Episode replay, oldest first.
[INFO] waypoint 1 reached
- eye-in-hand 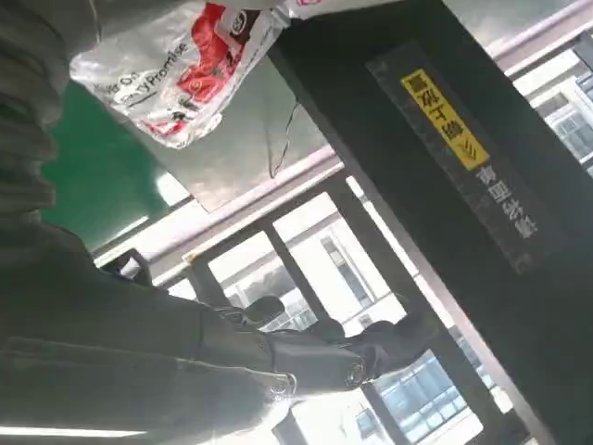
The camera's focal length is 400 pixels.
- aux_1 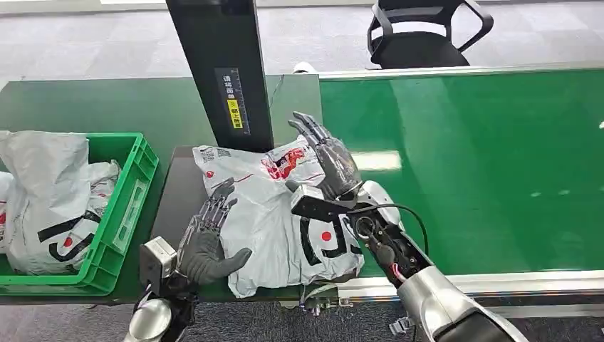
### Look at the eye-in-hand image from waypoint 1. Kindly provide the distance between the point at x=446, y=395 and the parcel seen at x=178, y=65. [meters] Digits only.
3.047

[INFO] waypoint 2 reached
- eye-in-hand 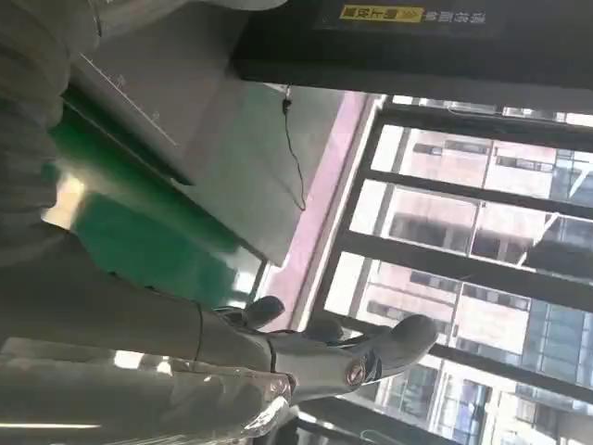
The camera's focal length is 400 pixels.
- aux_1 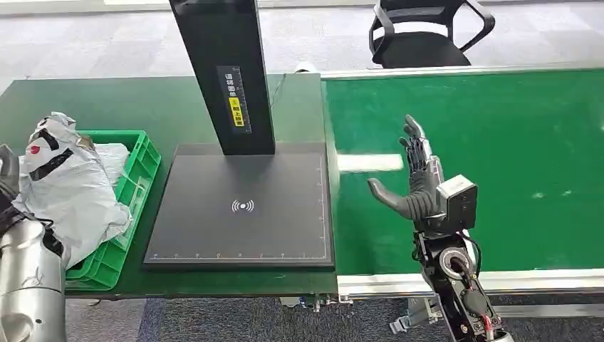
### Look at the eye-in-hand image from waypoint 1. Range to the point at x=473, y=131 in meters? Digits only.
0.306

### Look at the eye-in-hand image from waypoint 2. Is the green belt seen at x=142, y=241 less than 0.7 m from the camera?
Yes.

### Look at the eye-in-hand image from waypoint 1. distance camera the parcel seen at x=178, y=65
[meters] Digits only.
0.252

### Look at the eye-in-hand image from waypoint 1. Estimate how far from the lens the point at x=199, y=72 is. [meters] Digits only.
0.266

